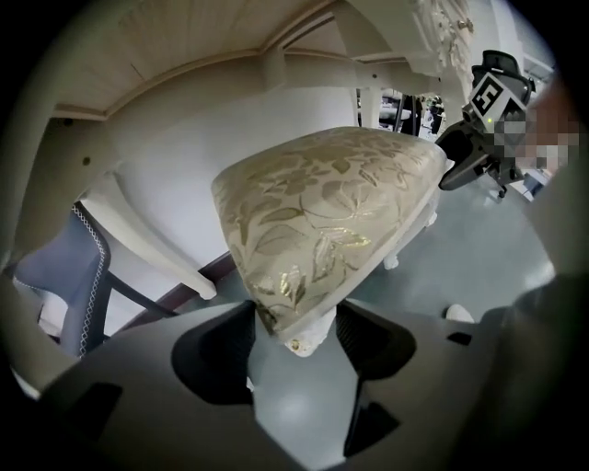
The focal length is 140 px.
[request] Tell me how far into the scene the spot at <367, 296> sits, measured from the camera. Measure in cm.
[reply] 40.4 cm
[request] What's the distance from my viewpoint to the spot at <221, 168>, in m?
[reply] 0.364 m
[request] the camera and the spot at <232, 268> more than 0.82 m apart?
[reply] no
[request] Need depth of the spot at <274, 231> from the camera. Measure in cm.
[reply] 9.0 cm
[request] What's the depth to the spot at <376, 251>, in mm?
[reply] 95 mm
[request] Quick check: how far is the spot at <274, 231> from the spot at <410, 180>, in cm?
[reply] 12.2 cm
